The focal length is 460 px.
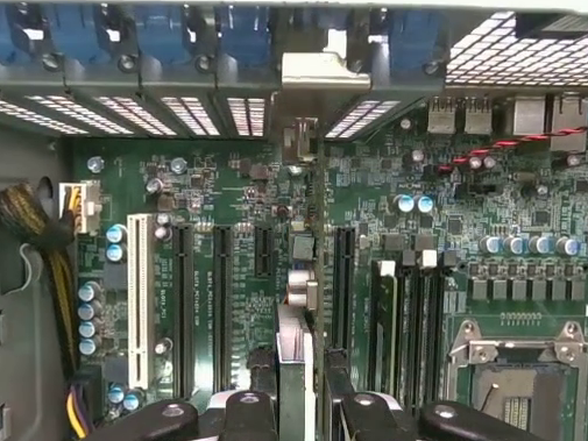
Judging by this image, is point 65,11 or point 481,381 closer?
point 65,11

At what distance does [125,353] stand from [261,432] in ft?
0.531

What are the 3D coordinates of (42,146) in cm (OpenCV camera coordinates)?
(-11.5, -3.4, 20.4)

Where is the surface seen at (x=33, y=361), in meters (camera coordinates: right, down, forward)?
(-0.117, 0.063, 0.197)

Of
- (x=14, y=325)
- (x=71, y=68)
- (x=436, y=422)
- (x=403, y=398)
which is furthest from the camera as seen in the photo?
(x=403, y=398)

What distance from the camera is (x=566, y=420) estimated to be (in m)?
0.248

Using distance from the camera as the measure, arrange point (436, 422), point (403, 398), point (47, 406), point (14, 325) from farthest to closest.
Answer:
point (403, 398)
point (47, 406)
point (14, 325)
point (436, 422)

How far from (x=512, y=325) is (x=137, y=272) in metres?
0.195

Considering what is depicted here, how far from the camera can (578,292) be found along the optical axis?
24.0cm

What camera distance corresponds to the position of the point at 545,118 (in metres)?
0.215

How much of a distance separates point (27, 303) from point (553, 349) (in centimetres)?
26.0

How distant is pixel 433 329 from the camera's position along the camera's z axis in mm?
238

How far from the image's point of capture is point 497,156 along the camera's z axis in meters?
0.239

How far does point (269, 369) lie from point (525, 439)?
0.069 m

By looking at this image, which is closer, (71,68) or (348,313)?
(71,68)

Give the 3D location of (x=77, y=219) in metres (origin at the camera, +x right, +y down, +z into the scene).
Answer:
(-0.097, -0.001, 0.199)

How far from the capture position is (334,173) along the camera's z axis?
0.235 meters

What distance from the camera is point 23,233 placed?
0.160 metres

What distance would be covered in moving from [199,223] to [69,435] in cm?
13.0

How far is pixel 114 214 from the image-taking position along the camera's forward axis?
22.7 centimetres

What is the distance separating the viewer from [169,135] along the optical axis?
0.217 meters

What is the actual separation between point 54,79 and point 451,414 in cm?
12.8

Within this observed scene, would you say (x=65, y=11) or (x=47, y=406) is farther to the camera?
(x=47, y=406)
